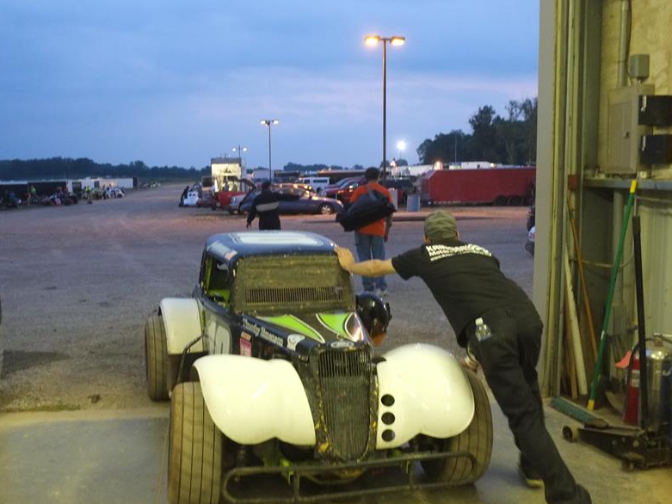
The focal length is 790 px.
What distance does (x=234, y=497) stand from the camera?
15.2 feet

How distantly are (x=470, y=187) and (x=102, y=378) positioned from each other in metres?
34.5

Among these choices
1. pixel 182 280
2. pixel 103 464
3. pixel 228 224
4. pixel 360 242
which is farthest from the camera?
pixel 228 224

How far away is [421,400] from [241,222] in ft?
79.4

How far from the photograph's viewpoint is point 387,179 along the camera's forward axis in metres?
47.1

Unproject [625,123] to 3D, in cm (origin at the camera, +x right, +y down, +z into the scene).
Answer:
(233, -103, 648)

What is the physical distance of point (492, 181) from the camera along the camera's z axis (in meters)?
40.4

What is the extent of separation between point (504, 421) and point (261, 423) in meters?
2.85

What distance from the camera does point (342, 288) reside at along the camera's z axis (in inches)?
234

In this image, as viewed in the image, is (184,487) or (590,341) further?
(590,341)

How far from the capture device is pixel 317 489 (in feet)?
16.0

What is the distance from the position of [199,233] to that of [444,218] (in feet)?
65.6

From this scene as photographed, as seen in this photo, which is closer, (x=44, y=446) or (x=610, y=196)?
(x=44, y=446)

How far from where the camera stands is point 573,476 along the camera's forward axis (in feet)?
16.1

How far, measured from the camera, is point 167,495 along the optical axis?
481 cm

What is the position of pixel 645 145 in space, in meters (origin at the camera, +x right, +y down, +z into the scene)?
(2.44, -0.84, 6.36)

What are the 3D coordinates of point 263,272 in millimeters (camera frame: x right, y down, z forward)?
(-540, 151, 5849)

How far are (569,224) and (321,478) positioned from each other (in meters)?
3.59

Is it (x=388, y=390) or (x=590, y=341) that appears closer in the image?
(x=388, y=390)

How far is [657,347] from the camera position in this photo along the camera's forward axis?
6042 mm

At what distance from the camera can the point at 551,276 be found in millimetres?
7090

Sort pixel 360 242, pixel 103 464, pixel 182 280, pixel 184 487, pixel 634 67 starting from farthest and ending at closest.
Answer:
1. pixel 182 280
2. pixel 360 242
3. pixel 634 67
4. pixel 103 464
5. pixel 184 487

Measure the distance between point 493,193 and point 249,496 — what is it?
3688 centimetres
